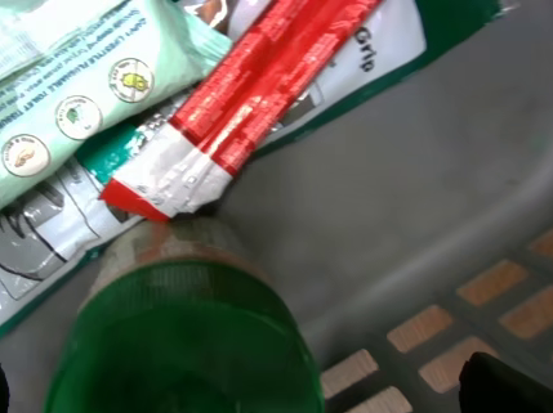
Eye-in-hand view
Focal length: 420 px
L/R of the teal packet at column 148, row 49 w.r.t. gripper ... Left.
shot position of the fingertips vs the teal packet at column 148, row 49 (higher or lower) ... Lower.
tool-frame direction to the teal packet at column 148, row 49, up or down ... Up.
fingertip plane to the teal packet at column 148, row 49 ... 0.068 metres.
